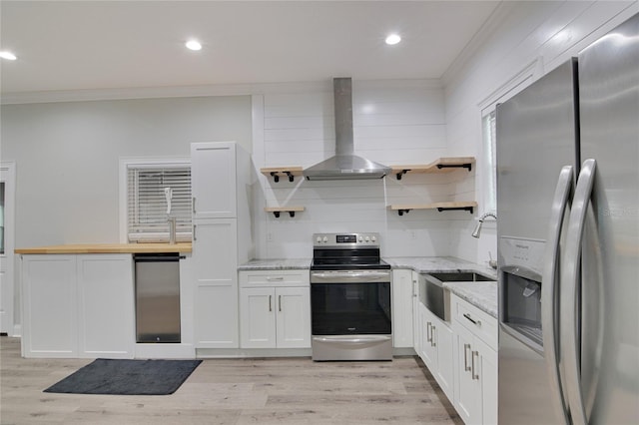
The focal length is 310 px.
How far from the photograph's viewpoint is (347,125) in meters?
3.50

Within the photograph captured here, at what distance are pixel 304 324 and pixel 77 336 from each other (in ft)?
7.63

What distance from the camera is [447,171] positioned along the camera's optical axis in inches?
136

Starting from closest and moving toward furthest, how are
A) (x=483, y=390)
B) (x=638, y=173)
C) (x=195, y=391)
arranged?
1. (x=638, y=173)
2. (x=483, y=390)
3. (x=195, y=391)

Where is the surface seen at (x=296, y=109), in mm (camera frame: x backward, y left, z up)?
(-3674, 281, 1235)

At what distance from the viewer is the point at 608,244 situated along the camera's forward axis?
2.27ft

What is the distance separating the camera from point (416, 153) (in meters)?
3.67

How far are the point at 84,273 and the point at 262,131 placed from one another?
241 centimetres

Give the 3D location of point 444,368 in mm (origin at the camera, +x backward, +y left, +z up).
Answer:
(-2168, -884, -1102)

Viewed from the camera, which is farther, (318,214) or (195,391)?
(318,214)

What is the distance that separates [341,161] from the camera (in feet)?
11.0

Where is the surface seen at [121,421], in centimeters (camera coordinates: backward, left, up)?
(-217, 140, -148)

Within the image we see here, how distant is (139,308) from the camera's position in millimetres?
3152

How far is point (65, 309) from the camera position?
10.3ft

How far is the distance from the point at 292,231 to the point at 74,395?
2.39 metres

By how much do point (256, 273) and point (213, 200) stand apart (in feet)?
2.82

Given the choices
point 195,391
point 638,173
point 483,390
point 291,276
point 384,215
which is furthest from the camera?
point 384,215

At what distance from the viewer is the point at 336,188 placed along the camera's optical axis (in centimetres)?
365

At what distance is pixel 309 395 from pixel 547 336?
209 cm

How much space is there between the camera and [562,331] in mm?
736

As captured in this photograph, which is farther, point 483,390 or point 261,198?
point 261,198

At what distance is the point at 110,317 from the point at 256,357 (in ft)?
5.05

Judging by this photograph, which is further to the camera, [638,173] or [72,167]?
[72,167]
